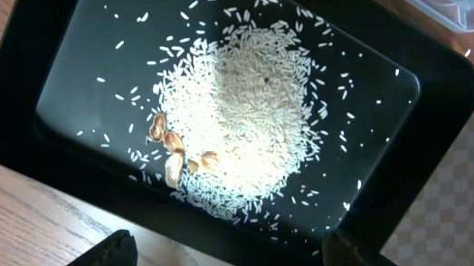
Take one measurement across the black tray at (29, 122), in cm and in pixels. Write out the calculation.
Actual size ~ 26.9 cm
Edge pixels: (15, 6), (424, 183)
Size in pixels = sqrt((424 - 15)**2 + (183 - 6)**2) = 446 px
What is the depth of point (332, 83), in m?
0.21
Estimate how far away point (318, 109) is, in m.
0.22
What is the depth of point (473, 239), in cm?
25.1
